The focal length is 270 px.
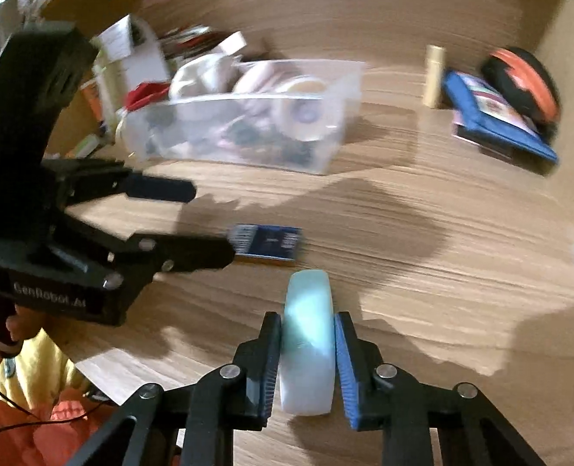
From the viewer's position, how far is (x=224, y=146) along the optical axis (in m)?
0.240

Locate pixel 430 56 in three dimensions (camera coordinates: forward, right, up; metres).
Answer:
(0.280, 0.197, 0.261)

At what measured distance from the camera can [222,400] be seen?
0.061 m

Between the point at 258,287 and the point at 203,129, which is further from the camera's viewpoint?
the point at 203,129

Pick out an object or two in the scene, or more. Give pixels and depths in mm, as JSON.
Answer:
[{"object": "wooden desk", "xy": [461, 236], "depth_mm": 159}, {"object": "pale mint tube", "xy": [308, 339], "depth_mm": 103}]

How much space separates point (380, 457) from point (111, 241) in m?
0.145

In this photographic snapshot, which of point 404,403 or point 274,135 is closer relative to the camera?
point 404,403

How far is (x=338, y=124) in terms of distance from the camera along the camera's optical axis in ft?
0.746

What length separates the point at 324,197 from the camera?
20.2 cm

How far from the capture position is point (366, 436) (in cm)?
8.7

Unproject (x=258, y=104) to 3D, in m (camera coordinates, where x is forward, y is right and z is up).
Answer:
(0.191, -0.023, 0.100)

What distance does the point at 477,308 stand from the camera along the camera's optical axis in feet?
0.394

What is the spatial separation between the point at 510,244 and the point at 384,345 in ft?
0.425

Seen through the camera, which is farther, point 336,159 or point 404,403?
point 336,159

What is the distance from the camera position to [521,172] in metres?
0.208

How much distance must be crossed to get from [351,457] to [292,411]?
35 millimetres

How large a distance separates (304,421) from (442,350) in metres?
0.077

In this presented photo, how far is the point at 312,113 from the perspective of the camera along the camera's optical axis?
0.182 m
